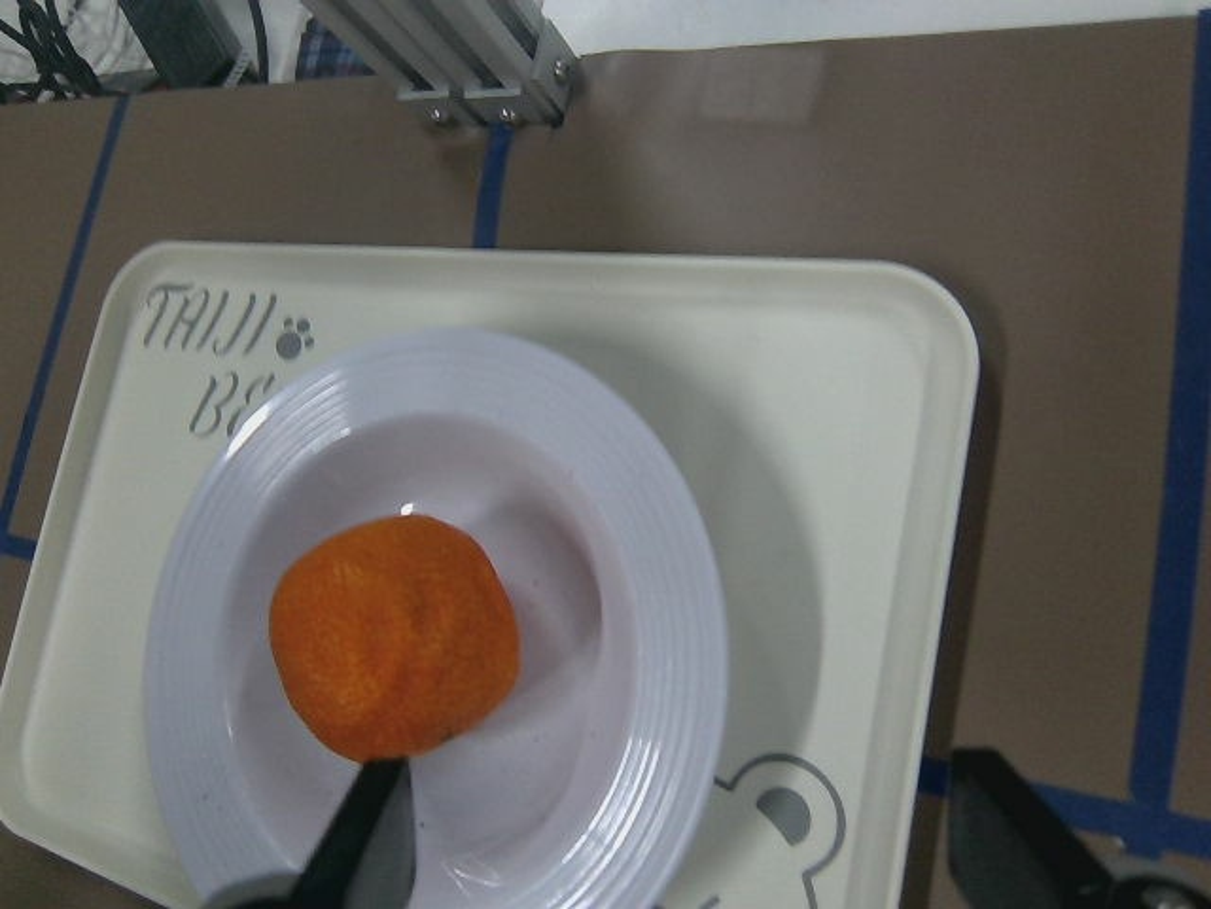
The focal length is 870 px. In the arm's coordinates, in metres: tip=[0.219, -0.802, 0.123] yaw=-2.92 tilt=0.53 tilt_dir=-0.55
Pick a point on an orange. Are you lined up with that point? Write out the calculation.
Orange: pixel (392, 625)
Where the gripper would land: (798, 742)
Offset right in the image ≈ -0.098 m
Offset up in the image ≈ 0.034 m
Image right, in the arm's axes = (cos(yaw), sin(yaw)) = (cos(-2.92), sin(-2.92)) = (-0.976, -0.220)
Image up, in the arm's axes = (-sin(yaw), cos(yaw)) = (0.220, -0.976)
Move = offset right × image right + offset up × image up = -0.098 × (-0.976, -0.220) + 0.034 × (0.220, -0.976) = (0.103, -0.012) m
Target = tip + move = (0.219, -0.802) + (0.103, -0.012) = (0.322, -0.814) m
Distance to move = √(0.103² + (-0.012)²) = 0.104 m
Lined up (within 0.02 m)? 0.104 ≥ 0.02, so no
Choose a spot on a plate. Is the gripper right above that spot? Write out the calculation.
Plate: pixel (564, 803)
Where the gripper would land: (798, 742)
Offset right in the image ≈ -0.075 m
Offset up in the image ≈ -0.018 m
Image right, in the arm's axes = (cos(yaw), sin(yaw)) = (cos(-2.92), sin(-2.92)) = (-0.976, -0.220)
Image up, in the arm's axes = (-sin(yaw), cos(yaw)) = (0.220, -0.976)
Move = offset right × image right + offset up × image up = -0.075 × (-0.976, -0.220) + (-0.018) × (0.220, -0.976) = (0.069, 0.034) m
Target = tip + move = (0.219, -0.802) + (0.069, 0.034) = (0.288, -0.768) m
Distance to move = √(0.069² + 0.034²) = 0.077 m
Lined up (within 0.02 m)? 0.077 ≥ 0.02, so no
